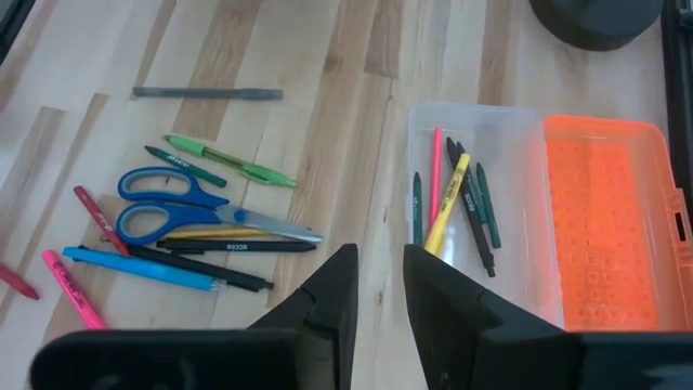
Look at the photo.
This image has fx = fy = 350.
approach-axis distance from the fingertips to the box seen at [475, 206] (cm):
22.6
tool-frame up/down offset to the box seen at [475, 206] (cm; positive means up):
-7.4
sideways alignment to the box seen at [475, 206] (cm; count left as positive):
-11.6
